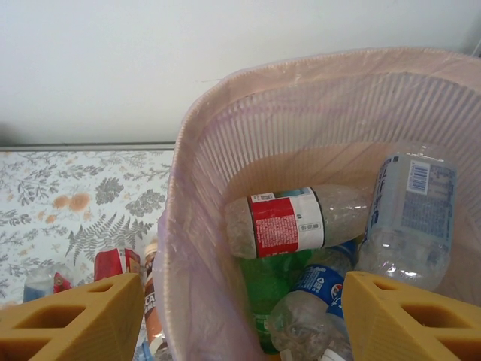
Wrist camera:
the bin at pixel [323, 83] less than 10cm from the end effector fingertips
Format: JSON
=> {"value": false}
